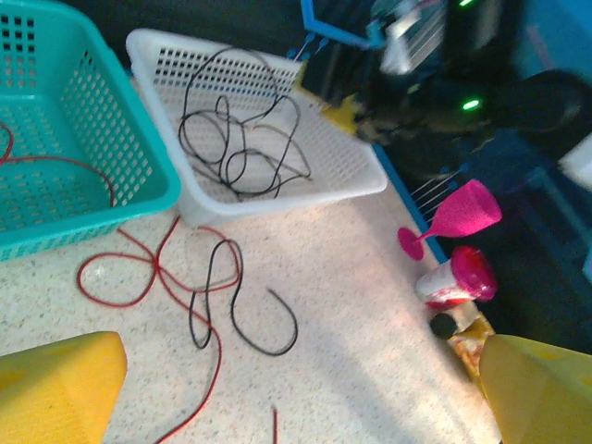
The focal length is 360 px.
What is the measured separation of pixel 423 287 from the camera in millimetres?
634

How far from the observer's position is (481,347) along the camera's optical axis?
0.589 metres

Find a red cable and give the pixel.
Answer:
(54, 158)

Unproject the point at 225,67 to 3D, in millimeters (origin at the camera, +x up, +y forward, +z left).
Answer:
(225, 525, 104)

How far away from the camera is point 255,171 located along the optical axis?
0.561m

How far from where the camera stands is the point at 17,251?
304 millimetres

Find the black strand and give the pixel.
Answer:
(232, 314)

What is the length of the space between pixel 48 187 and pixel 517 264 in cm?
76.2

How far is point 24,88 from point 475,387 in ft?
2.500

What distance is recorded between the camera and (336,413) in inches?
17.05

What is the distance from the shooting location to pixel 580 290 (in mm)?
618

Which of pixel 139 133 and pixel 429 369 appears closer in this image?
pixel 139 133

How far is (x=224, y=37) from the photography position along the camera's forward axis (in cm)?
56.9

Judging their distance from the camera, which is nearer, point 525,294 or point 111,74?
point 111,74

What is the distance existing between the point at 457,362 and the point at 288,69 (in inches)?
22.46

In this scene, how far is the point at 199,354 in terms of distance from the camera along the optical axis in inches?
14.88

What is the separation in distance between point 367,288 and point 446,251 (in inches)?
11.86

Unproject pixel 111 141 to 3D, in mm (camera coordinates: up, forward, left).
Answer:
(85, 380, 196)

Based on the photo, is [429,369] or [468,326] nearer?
[429,369]
